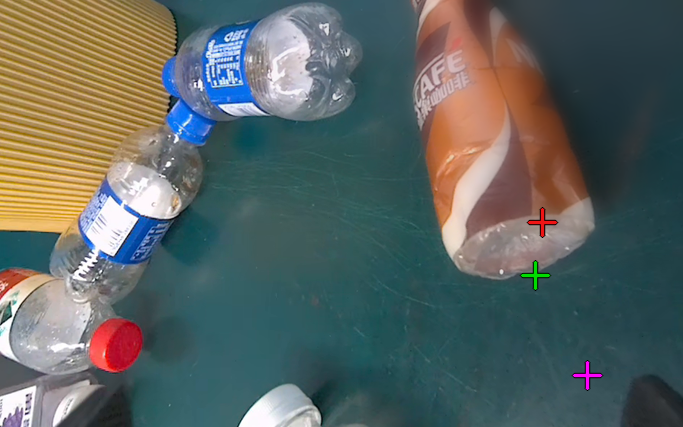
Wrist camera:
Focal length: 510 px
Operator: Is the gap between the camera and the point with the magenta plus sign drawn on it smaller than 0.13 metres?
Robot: no
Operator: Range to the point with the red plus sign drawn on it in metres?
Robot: 0.177 metres
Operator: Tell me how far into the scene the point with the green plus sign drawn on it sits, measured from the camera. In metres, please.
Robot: 0.230 metres
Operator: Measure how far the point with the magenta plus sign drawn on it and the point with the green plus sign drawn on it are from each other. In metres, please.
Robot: 0.040 metres
